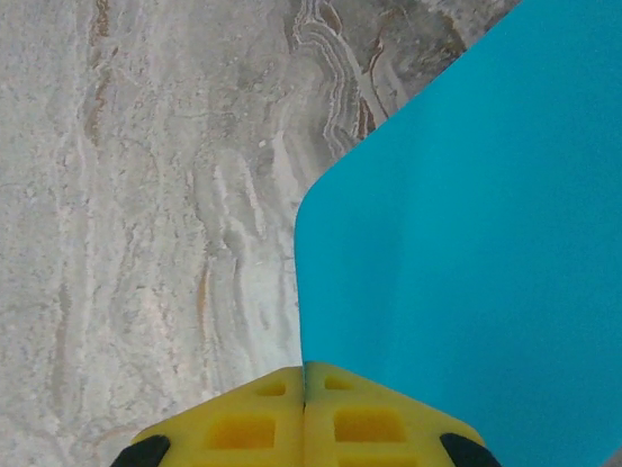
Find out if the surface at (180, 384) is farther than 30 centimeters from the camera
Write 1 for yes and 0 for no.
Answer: 0
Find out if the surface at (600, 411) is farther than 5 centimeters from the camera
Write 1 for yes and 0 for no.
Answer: 1
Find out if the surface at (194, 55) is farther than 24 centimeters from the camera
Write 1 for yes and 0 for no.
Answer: 0
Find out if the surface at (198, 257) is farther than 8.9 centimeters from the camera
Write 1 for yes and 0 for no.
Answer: 1
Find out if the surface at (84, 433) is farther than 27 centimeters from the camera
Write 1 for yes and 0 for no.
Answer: 0
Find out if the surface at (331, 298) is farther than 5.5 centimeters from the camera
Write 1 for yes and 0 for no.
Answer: 1
